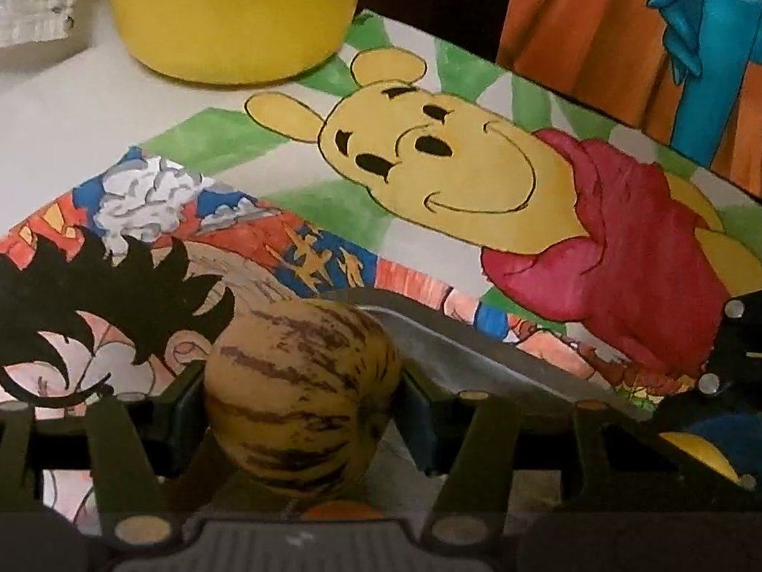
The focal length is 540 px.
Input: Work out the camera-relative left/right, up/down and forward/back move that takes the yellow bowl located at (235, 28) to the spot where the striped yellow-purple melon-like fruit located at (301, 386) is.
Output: Right 3.9 cm, down 15.9 cm and back 17.9 cm
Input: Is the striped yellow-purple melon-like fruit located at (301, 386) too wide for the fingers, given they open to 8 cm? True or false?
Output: False
